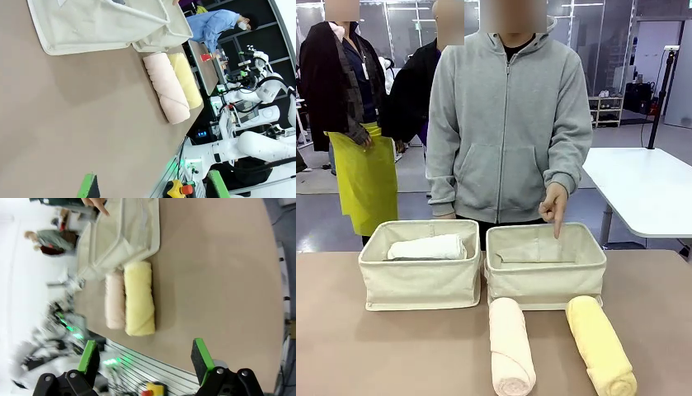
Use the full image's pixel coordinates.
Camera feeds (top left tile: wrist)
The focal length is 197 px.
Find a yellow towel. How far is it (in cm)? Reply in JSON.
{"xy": [185, 76], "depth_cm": 68.7}
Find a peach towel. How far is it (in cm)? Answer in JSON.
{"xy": [166, 87], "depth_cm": 54.8}
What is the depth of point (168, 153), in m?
0.55
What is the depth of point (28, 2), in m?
0.24
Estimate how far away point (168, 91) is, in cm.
54.9
